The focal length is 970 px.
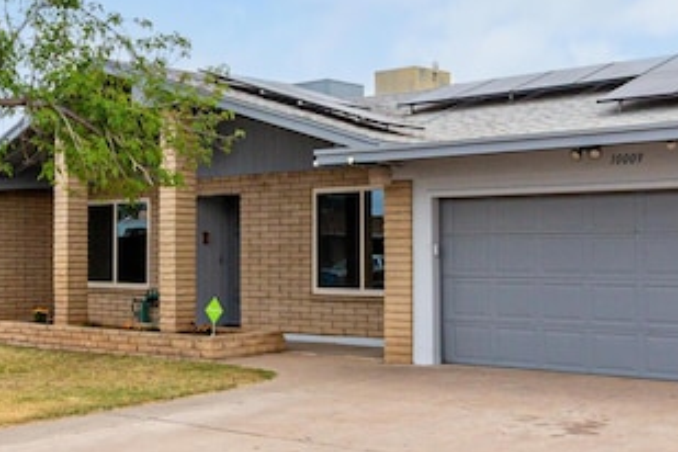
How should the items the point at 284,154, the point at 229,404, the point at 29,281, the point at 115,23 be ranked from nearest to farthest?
the point at 229,404 < the point at 115,23 < the point at 284,154 < the point at 29,281

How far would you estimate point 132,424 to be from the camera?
928cm

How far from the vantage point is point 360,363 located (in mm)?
13056

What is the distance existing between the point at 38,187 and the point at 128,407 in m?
11.0

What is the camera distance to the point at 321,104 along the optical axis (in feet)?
45.8

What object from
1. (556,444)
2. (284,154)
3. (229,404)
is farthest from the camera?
(284,154)

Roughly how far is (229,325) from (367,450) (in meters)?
9.93

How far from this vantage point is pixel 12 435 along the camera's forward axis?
8910 mm

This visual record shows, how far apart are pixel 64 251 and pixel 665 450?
40.1ft

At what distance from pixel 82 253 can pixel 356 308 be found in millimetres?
5156

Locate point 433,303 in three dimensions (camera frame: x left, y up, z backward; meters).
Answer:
(-1.22, -1.00, -12.54)

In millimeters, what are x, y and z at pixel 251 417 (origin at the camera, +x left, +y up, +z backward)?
(798, -1794, -9367)

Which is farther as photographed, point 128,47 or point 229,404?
point 128,47

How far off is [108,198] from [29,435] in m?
10.4

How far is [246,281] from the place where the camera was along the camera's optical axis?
662 inches

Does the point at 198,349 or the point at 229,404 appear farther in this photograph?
the point at 198,349

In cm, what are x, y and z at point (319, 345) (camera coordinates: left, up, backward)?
(28, -186, -1544)

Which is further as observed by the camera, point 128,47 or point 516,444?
point 128,47

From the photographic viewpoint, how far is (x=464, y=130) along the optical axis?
41.2 ft

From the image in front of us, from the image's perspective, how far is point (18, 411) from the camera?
10.1 meters

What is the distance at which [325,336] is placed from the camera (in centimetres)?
1564

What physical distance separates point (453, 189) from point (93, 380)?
16.1 feet

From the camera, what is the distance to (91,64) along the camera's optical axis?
11.6 metres
